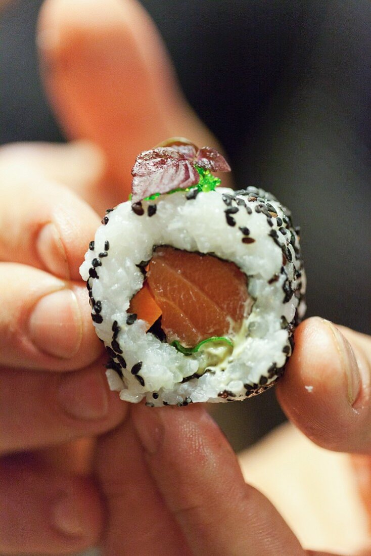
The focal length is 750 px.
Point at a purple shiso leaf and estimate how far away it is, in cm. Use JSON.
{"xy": [161, 173], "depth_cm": 14.0}
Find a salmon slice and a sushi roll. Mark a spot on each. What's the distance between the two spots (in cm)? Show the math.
Salmon slice: pixel (195, 294), depth ~ 14.5 cm
Sushi roll: pixel (194, 283), depth ~ 14.5 cm
Difference in the image plane ~ 0.2 cm
Depth difference = 14.5 - 14.5 = 0.0 cm
Straight-line distance = sqrt(difference in the image plane**2 + depth difference**2) = sqrt(0.2**2 + 0.0**2) = 0.2 cm
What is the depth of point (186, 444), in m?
0.156
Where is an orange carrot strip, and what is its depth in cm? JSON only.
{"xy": [145, 306], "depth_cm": 14.7}
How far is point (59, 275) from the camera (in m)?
0.165
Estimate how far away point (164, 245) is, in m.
0.145
